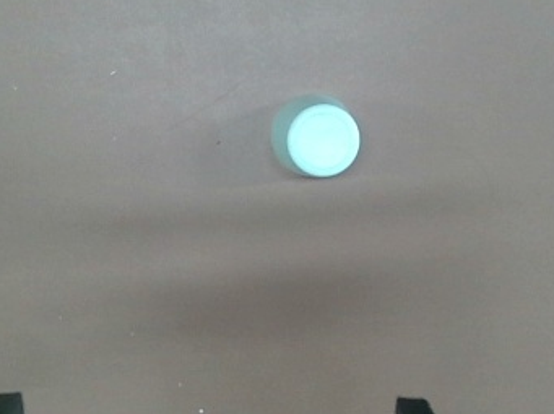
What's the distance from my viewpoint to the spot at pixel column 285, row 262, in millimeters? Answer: 585
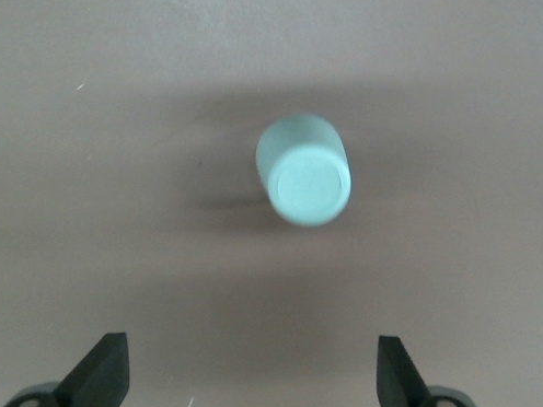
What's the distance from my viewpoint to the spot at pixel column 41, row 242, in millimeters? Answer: 383
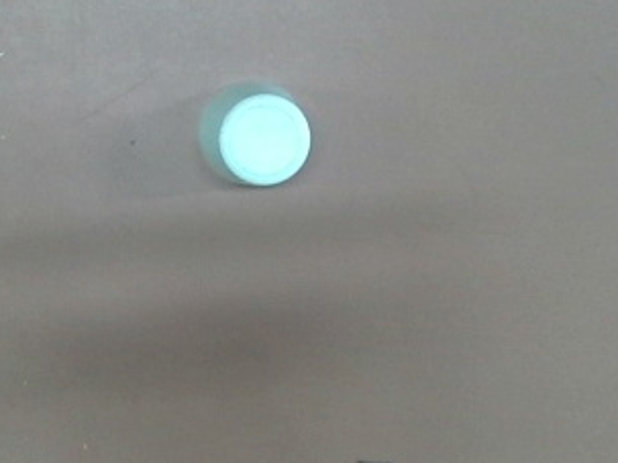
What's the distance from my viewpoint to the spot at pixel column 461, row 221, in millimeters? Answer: 605
